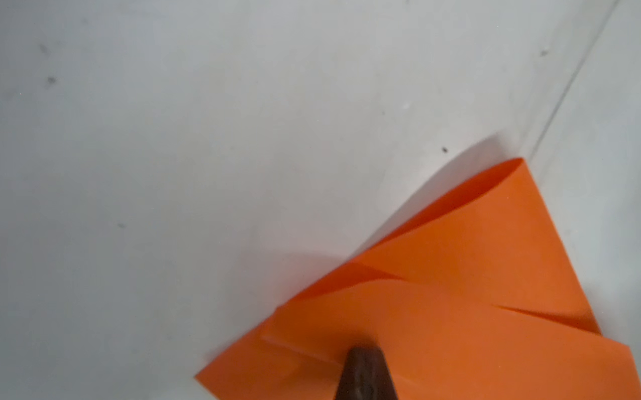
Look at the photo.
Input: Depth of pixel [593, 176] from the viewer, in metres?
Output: I'd estimate 0.079 metres.
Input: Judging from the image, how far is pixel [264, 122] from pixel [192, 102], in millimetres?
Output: Around 15 millimetres.
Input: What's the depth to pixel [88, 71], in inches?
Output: Somewhere near 2.8 inches.
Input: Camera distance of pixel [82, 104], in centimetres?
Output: 7.3 centimetres from the camera.
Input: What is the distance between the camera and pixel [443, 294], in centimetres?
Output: It's roughly 8.8 centimetres from the lens.
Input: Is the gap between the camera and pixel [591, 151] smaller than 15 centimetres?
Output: Yes
